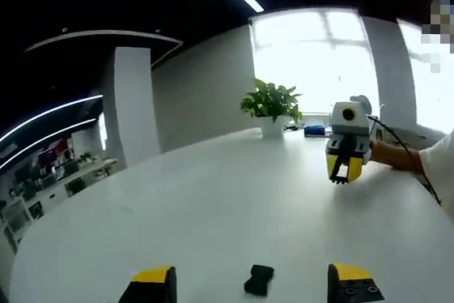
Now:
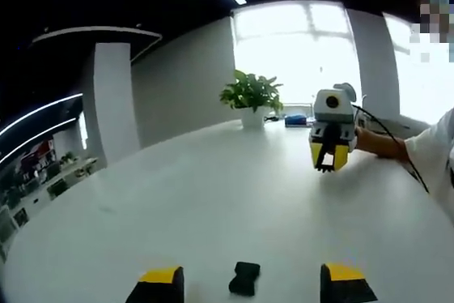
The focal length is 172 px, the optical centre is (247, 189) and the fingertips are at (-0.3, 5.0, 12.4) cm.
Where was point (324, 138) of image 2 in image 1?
[340, 150]
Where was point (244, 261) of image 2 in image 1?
[259, 264]
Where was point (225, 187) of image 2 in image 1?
[243, 195]
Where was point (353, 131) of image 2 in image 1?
[367, 144]
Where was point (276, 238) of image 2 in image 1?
[290, 244]
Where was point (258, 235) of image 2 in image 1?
[273, 241]
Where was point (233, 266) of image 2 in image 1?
[249, 268]
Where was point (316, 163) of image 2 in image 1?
[331, 174]
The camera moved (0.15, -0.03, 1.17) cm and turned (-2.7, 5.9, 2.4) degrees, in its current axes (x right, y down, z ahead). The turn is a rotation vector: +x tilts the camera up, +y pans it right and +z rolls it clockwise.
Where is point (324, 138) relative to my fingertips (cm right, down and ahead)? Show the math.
In image 1: (340, 150)
Lens distortion: too large to triangulate
Depth ~ 26.5 cm
Right of the camera ~ 13.3 cm
Down from the camera ~ -8.6 cm
Offset = (right, down, depth) - fingertips = (13.3, -8.6, 26.5) - (-0.3, 5.0, 12.4) = (13.6, -13.6, 14.1) cm
Between the fingers? no
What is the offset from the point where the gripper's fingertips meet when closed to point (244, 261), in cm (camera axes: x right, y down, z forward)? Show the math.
In image 1: (259, 264)
Lens distortion: small
Without the rotation = (259, 264) rotated by (2.7, -5.9, -2.4) degrees = (244, 254)
Shift in y = 254 - 261 = -7 px, too small to triangulate
Depth ~ 15.3 cm
Right of the camera ~ -0.3 cm
Down from the camera ~ 6.9 cm
Offset = (right, down, depth) - fingertips = (-0.3, 6.9, 15.3) - (-0.3, 5.0, 12.4) = (0.0, 1.9, 2.9) cm
Between the fingers? no
